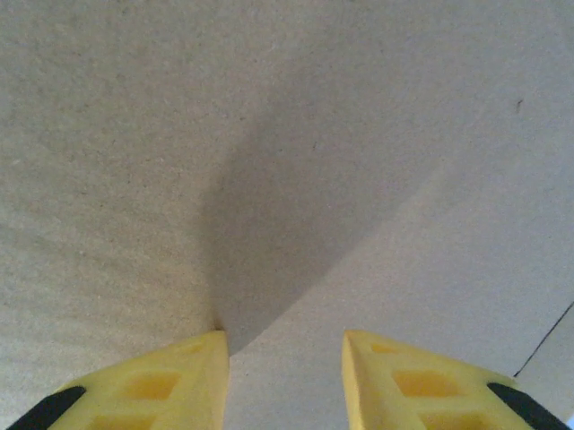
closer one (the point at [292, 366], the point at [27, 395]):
the point at [27, 395]
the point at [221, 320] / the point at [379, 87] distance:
7.2 cm
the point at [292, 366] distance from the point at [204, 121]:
8.2 cm
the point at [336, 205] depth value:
9.4 cm
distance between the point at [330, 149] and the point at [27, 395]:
8.9 cm
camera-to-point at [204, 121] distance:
7.1 cm
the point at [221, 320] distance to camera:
9.3 cm
